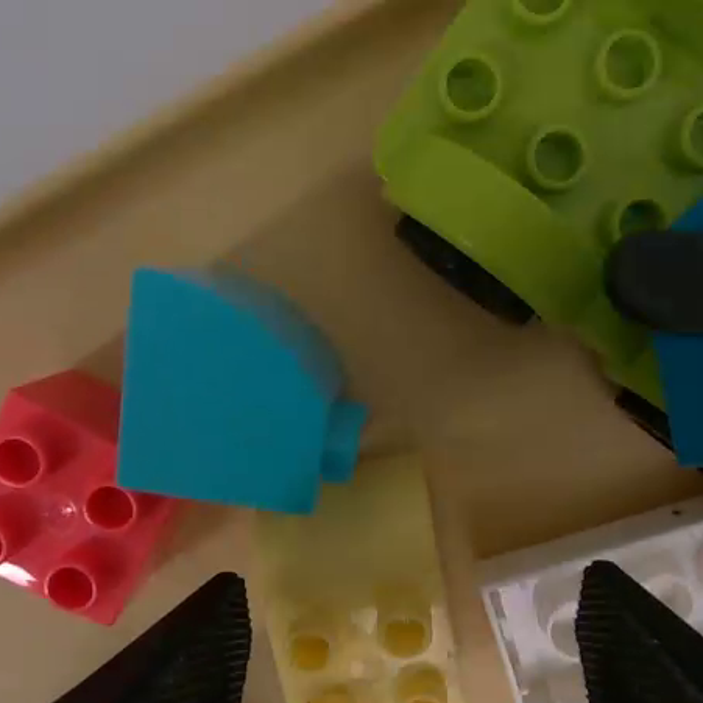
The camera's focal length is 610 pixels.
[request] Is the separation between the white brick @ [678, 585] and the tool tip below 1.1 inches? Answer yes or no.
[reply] no
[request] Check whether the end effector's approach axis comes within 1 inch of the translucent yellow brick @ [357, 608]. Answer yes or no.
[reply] yes
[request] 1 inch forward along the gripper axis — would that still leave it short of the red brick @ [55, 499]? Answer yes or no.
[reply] no
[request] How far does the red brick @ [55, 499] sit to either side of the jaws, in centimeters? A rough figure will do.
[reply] 6 to the left
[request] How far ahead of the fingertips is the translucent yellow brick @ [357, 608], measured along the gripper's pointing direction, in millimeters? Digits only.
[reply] 9
